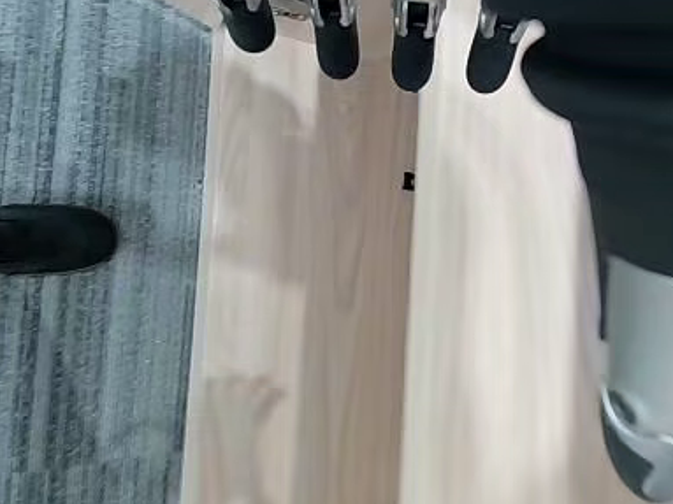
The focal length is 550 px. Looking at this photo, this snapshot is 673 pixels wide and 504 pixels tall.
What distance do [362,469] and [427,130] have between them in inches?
20.58

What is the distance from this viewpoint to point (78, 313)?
60.1 centimetres

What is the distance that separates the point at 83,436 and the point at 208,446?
0.130 meters

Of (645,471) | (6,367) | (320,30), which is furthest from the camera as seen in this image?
(6,367)

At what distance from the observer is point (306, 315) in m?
0.632

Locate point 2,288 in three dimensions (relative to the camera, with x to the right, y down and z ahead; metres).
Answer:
(-0.326, 0.035, 0.571)

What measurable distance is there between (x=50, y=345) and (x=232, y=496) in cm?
24.4

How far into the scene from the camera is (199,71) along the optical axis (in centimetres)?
64.1

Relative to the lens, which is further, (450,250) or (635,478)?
(450,250)

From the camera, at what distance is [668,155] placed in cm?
5.6

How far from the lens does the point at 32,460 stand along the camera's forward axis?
587 millimetres

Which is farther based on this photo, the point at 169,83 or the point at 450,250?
the point at 169,83

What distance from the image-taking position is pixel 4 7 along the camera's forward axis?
0.561m

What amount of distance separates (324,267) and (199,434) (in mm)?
216

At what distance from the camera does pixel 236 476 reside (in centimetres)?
60.7

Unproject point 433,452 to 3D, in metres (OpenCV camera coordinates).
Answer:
(0.042, 0.086, 0.239)

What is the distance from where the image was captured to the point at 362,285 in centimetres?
65.6
